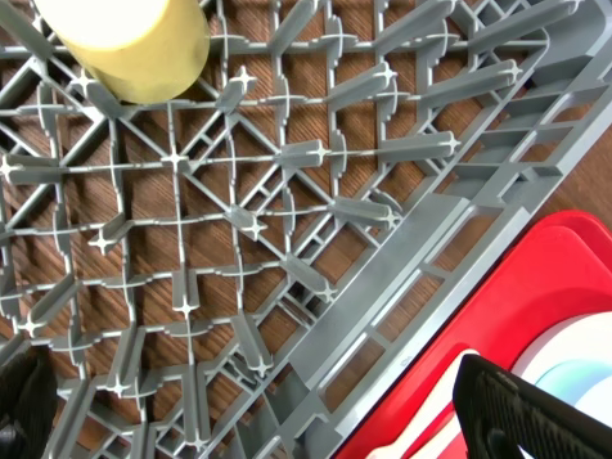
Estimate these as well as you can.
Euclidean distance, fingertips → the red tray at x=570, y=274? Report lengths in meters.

0.381 meters

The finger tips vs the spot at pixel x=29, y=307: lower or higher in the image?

Lower

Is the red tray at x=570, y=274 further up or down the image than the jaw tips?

Up

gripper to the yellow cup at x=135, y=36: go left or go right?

Left

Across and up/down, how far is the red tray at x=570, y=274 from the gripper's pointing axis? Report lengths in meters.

Right by 0.274 meters and down by 0.122 meters

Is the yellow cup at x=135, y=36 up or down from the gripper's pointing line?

Up

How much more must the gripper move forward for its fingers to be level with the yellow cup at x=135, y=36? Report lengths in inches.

4.5 inches

